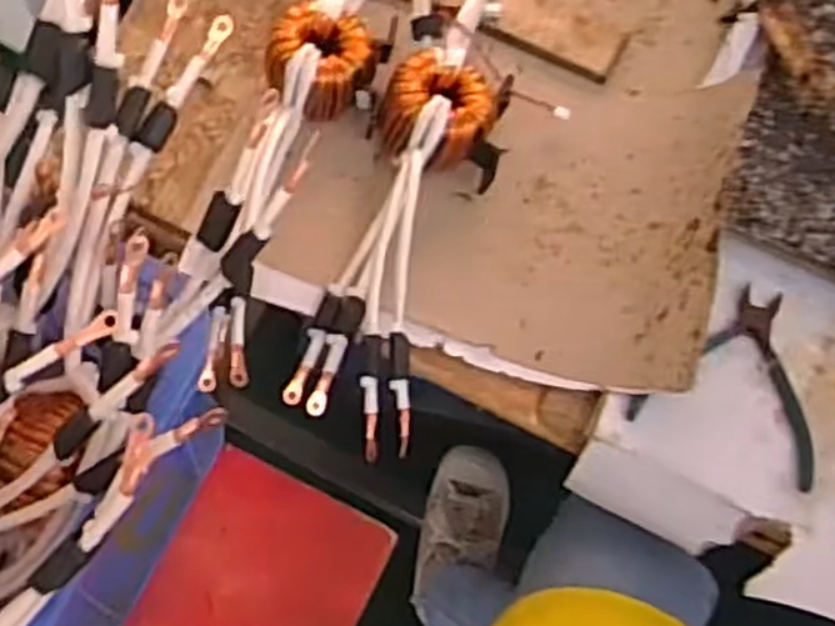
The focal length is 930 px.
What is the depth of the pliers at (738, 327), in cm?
66.0
